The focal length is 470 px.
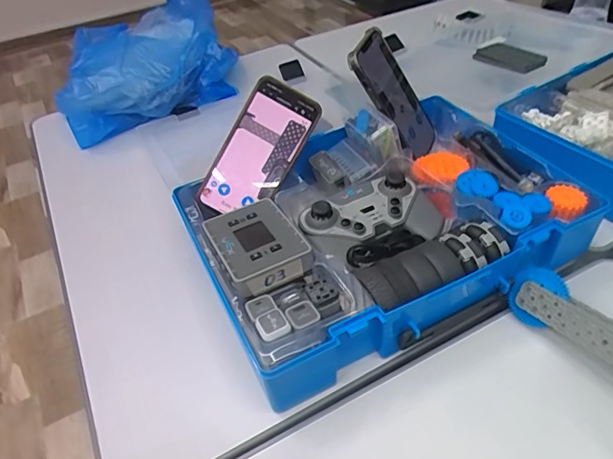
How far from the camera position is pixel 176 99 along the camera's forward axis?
720 millimetres

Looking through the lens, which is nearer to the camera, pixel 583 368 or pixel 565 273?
pixel 583 368

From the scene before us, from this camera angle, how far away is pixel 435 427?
377 millimetres

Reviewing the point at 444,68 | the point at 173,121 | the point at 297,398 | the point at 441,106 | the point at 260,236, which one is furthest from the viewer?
the point at 444,68

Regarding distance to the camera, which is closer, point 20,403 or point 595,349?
point 595,349

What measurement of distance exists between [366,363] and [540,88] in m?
0.44

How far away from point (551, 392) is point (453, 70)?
629 millimetres

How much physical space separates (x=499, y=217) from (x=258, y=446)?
299mm

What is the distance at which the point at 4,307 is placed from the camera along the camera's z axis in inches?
49.52

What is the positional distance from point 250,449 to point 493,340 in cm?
23.1

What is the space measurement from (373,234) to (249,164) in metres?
0.15

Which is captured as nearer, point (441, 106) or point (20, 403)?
point (441, 106)

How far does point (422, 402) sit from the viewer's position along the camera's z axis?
1.284 ft

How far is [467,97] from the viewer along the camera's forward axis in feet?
2.82

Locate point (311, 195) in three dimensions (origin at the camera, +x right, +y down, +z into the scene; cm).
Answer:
(0.6, -3.6, 50.5)

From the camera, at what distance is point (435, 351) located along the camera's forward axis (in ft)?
1.39

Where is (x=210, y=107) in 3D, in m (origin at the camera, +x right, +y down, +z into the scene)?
(-0.154, -0.196, 0.754)

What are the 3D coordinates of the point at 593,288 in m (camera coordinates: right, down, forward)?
(0.284, 0.059, 0.467)

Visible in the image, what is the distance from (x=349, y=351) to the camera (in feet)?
1.38

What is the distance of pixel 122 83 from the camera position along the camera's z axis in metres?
0.65

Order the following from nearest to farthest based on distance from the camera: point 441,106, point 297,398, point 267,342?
1. point 267,342
2. point 297,398
3. point 441,106

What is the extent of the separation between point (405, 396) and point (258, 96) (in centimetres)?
32.9

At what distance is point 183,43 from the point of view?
75.2cm
